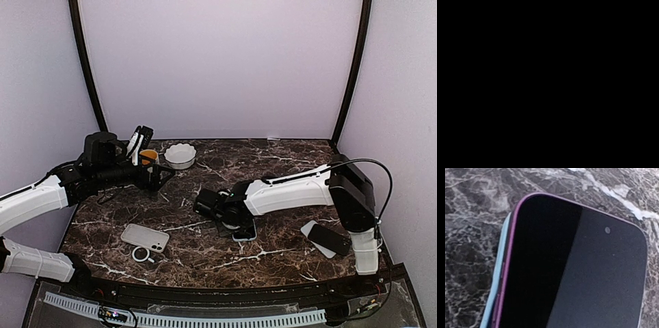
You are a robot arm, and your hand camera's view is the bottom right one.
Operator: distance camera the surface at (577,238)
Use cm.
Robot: 10.4 centimetres
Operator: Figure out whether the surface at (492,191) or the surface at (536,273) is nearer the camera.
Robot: The surface at (536,273)
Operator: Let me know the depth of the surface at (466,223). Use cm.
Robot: 10.9 centimetres
